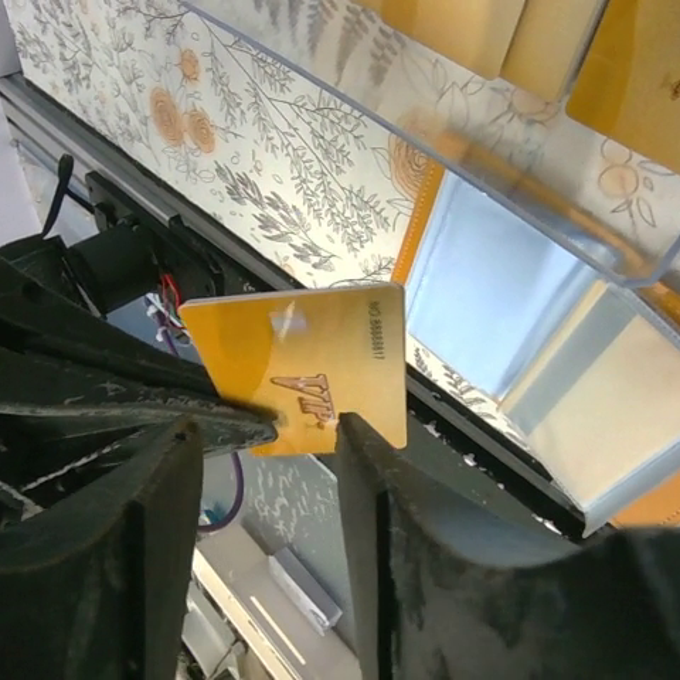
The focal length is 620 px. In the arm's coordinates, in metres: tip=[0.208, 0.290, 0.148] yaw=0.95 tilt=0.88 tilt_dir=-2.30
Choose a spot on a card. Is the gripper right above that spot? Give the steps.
Card: at (302, 347)
Going straight down, the gripper lands at: (363, 359)
Error right in the picture ≈ -0.010 m
Error up in the picture ≈ 0.004 m
Picture right, in the arm's axes = (cos(yaw), sin(yaw)) = (cos(0.95), sin(0.95)) = (0.582, 0.813)
Picture up, in the arm's axes = (-sin(yaw), cos(yaw)) = (-0.813, 0.582)
Move = error right × picture right + error up × picture up = -0.010 × (0.582, 0.813) + 0.004 × (-0.813, 0.582) = (-0.009, -0.006) m
Goal = tip + move = (0.208, 0.290) + (-0.009, -0.006) = (0.199, 0.284) m
Length of the move = √((-0.009)² + (-0.006)²) = 0.011 m
Lined up (within 0.02 m)? 0.011 < 0.02, so yes
